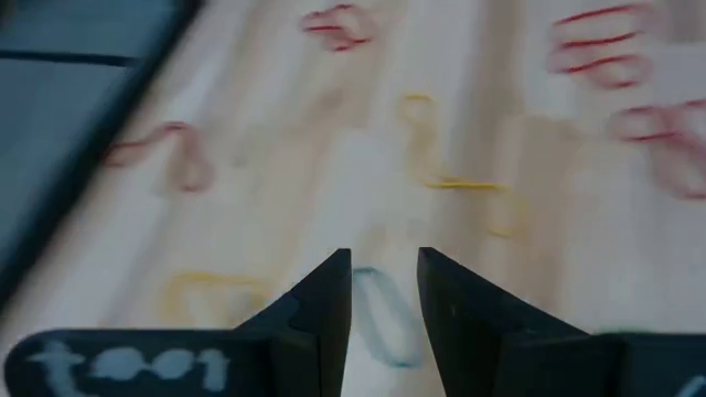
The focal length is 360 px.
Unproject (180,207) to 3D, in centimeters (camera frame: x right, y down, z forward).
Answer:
(-15.0, 0.5, 30.5)

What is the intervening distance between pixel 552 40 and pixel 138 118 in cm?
40.1

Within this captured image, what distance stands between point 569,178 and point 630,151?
0.045 metres

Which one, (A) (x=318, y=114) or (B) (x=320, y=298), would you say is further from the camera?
(A) (x=318, y=114)

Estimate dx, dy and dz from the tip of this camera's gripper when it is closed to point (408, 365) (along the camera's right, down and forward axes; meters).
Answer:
(0.022, 0.079, 0.104)

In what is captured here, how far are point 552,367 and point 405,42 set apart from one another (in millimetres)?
335

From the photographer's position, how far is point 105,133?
349 mm

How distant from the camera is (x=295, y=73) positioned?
34.8 centimetres

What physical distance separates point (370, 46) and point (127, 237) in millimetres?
278

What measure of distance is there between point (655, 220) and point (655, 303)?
0.053m

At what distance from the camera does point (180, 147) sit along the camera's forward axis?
33.7 centimetres

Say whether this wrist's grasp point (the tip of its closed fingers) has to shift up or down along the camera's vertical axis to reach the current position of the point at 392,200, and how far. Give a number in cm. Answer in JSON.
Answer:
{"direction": "up", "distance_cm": 2.0}

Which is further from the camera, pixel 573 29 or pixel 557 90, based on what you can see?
pixel 573 29

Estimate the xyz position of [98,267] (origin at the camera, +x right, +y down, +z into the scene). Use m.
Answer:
(-0.214, 0.055, 0.296)

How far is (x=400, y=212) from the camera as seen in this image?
25.9 centimetres

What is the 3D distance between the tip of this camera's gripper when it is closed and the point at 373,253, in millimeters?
142

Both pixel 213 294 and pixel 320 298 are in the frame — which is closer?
pixel 320 298

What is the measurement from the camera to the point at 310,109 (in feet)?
1.057

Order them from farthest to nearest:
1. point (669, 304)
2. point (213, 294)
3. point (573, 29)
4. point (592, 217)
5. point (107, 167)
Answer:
point (107, 167), point (573, 29), point (213, 294), point (592, 217), point (669, 304)

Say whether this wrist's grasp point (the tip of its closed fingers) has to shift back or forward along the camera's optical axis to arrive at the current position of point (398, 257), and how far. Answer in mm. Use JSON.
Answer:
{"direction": "forward", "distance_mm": 135}

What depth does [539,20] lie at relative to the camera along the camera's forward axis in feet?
1.023

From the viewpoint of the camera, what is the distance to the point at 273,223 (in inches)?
10.96

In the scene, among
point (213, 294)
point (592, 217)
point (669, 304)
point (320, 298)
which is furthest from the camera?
point (213, 294)

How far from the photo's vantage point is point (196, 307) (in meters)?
0.261

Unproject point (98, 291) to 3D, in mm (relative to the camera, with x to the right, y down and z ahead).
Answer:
(-207, 72, 285)

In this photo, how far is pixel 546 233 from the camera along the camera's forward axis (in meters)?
0.231

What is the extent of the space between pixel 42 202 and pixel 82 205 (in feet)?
0.097
